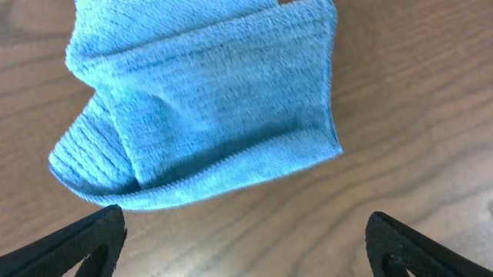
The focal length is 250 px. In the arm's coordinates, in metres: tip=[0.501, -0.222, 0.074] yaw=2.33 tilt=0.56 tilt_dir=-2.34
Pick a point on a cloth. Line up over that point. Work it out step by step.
Cloth: at (204, 120)
Going straight down, the gripper lands at: (247, 202)
Error right in the image: about -0.028 m
Error up in the image: about 0.054 m
Image right, in the arm's axes = (cos(yaw), sin(yaw)) = (cos(2.33), sin(2.33)) = (-0.688, 0.725)
Image up, in the arm's axes = (-sin(yaw), cos(yaw)) = (-0.725, -0.688)
Move = error right * image right + error up * image up = -0.028 * (-0.688, 0.725) + 0.054 * (-0.725, -0.688) = (-0.020, -0.057) m
Goal = tip + move = (0.501, -0.222) + (-0.020, -0.057) = (0.481, -0.279) m
Length of the move = sqrt((-0.020)^2 + (-0.057)^2) = 0.060 m
Lined up before moving (within 0.02 m)? 0.060 >= 0.02, so no
